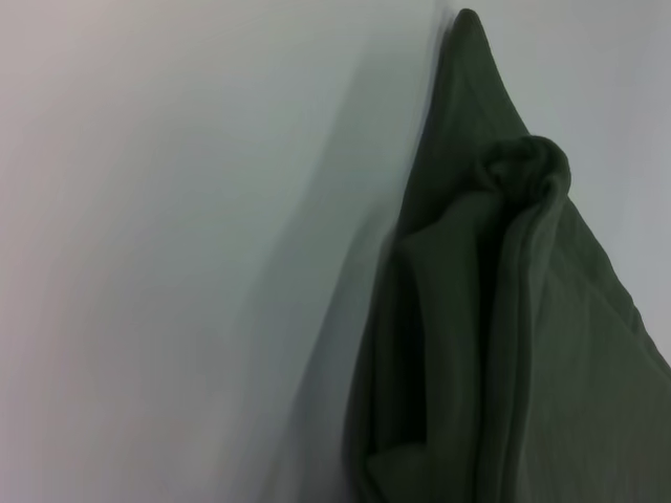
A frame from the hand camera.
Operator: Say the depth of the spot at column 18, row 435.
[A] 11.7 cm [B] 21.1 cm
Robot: A
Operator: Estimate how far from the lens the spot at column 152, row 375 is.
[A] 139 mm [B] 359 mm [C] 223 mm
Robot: A
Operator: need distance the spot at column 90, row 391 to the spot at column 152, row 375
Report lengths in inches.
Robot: 0.6 in
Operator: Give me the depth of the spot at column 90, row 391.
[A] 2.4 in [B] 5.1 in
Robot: B
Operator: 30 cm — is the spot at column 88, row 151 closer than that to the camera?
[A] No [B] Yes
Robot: B
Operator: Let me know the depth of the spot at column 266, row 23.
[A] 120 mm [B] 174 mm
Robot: B
